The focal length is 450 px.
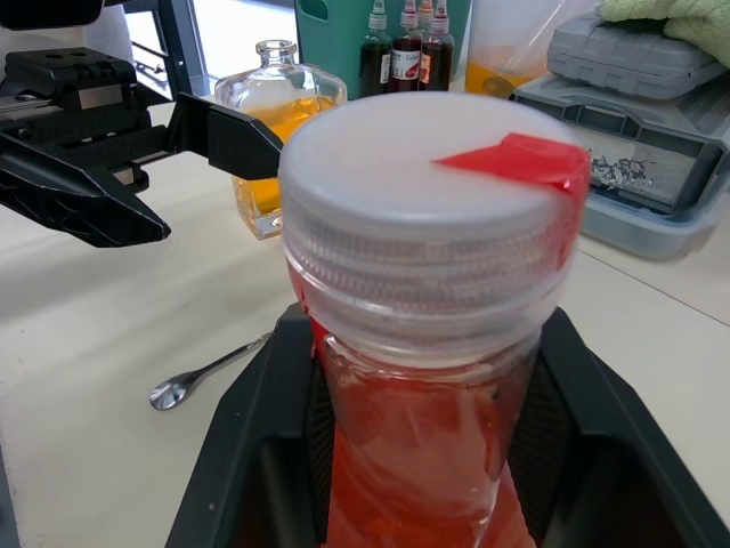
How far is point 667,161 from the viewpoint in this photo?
33.7cm

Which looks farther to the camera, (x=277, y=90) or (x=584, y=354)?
(x=277, y=90)

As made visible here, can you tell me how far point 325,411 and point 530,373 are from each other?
3.1 cm

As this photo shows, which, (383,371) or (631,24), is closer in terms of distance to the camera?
(383,371)

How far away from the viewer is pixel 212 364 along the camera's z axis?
259 mm

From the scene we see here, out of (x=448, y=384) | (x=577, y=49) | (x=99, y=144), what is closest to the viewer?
(x=448, y=384)

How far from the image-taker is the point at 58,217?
0.14m

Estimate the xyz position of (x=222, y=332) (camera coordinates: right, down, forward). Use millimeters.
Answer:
(-90, 40, 283)

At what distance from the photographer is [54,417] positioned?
233 mm

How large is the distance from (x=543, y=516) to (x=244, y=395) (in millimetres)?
46

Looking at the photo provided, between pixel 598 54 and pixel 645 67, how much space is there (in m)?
0.04

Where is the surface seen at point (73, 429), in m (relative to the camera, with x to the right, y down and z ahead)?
(-0.150, 0.083, 0.228)

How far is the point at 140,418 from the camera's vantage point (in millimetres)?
234

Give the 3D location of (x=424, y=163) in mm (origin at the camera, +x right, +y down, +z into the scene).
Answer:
(8, -14, 60)

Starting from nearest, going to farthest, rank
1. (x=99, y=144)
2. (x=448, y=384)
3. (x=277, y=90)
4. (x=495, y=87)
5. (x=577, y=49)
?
(x=448, y=384) < (x=99, y=144) < (x=277, y=90) < (x=577, y=49) < (x=495, y=87)

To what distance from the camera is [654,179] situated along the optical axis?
13.66 inches

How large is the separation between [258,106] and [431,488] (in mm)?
296

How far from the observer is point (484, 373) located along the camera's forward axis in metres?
0.06

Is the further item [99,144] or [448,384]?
[99,144]

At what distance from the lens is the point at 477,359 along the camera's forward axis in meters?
0.06

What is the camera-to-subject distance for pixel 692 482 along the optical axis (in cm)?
5.6

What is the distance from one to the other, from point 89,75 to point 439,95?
0.527ft

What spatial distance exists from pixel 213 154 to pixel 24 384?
0.17 meters
